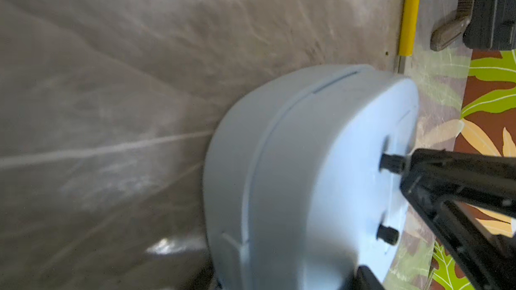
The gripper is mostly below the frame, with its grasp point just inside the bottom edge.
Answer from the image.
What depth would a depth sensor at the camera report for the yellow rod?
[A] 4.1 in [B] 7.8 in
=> B
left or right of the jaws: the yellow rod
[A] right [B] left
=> A
